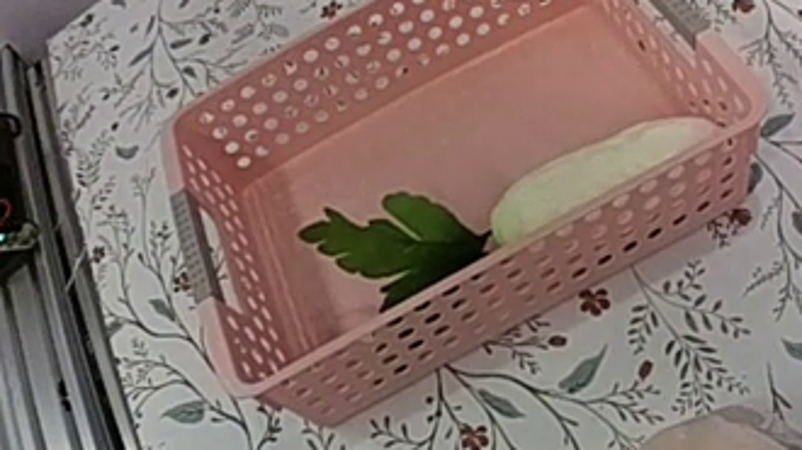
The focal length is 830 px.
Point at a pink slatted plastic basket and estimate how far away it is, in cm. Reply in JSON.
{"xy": [516, 54], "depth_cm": 52.2}
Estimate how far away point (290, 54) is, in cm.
46.4
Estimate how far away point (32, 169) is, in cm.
60.7
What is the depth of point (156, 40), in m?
0.634
